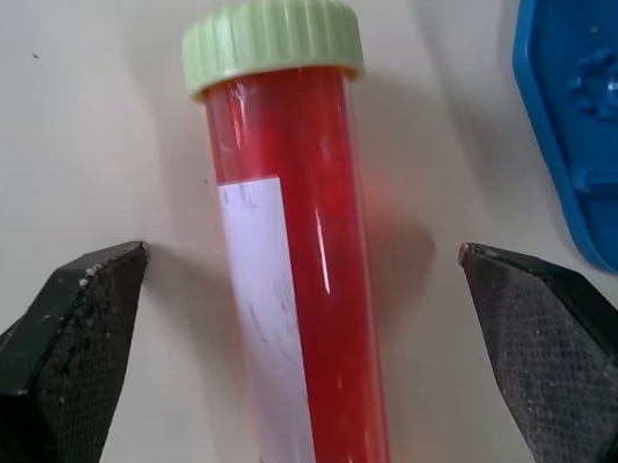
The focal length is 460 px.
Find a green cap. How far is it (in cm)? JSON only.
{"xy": [270, 33], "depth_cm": 7.8}
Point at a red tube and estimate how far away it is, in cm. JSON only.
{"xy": [280, 124], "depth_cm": 8.1}
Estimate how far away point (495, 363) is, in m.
0.087
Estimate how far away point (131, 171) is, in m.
0.102
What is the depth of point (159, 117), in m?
0.102
